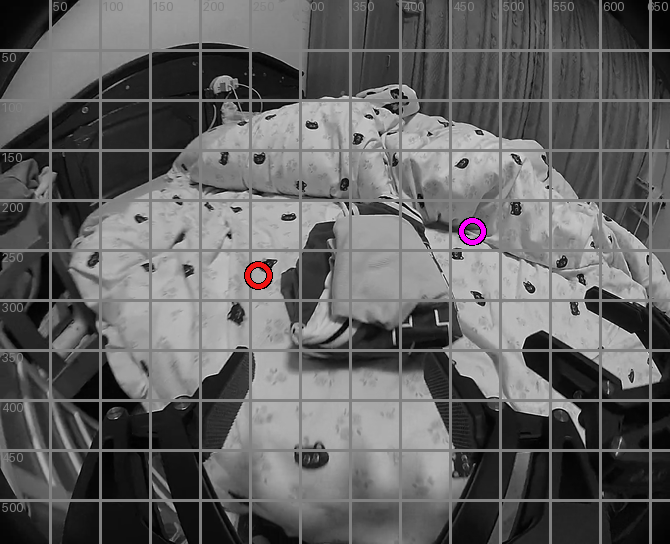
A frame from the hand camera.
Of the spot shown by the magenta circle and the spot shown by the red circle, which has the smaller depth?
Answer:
the spot shown by the red circle
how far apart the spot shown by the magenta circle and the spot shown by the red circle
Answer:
roughly 445 mm
